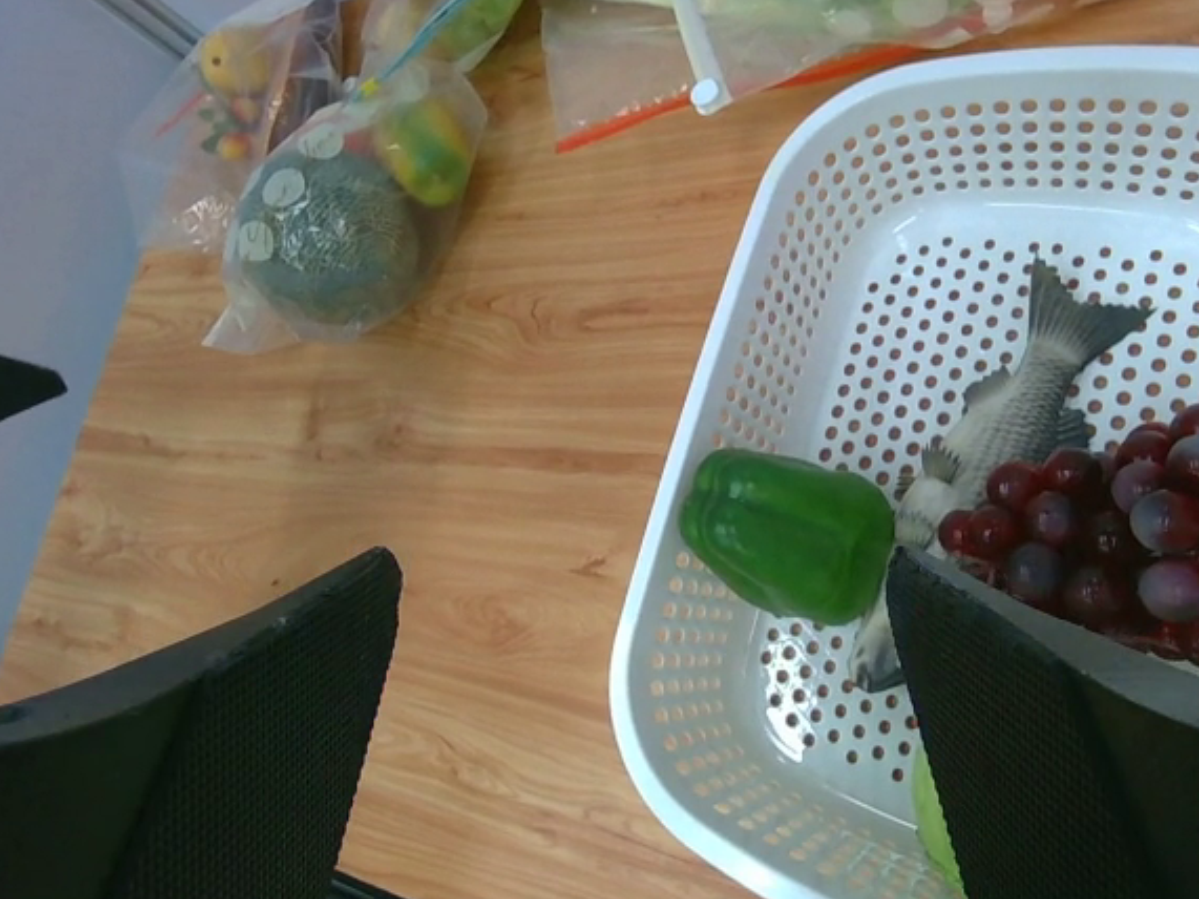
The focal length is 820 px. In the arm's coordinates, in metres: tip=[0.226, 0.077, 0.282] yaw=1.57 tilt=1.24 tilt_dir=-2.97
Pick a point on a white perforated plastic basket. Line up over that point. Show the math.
White perforated plastic basket: pixel (996, 221)
Spot straight below the gripper: (906, 660)
Gap right in the image: about 0.068 m
Gap up in the image: about 0.213 m
Image right, in the arm's axes = (cos(yaw), sin(yaw)) = (cos(1.57), sin(1.57)) = (0.001, 1.000)
Image up, in the arm's axes = (-sin(yaw), cos(yaw)) = (-1.000, 0.001)
Move = gap right * image right + gap up * image up = 0.068 * (0.001, 1.000) + 0.213 * (-1.000, 0.001) = (-0.213, 0.068) m
New position = tip + move = (0.226, 0.077) + (-0.213, 0.068) = (0.013, 0.145) m
Distance to move = sqrt((-0.213)^2 + 0.068^2) = 0.224 m
Lined up before the move (within 0.02 m)? 0.224 >= 0.02, so no
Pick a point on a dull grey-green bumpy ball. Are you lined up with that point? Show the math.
Dull grey-green bumpy ball: pixel (337, 240)
Spot straight below the gripper: (906, 660)
Gap right in the image: about -0.308 m
Gap up in the image: about 0.264 m
Image right, in the arm's axes = (cos(yaw), sin(yaw)) = (cos(1.57), sin(1.57)) = (0.001, 1.000)
Image up, in the arm's axes = (-sin(yaw), cos(yaw)) = (-1.000, 0.001)
Move = gap right * image right + gap up * image up = -0.308 * (0.001, 1.000) + 0.264 * (-1.000, 0.001) = (-0.264, -0.308) m
New position = tip + move = (0.226, 0.077) + (-0.264, -0.308) = (-0.038, -0.231) m
Distance to move = sqrt((-0.264)^2 + (-0.308)^2) = 0.406 m
Lined up (within 0.02 m)? 0.406 >= 0.02, so no
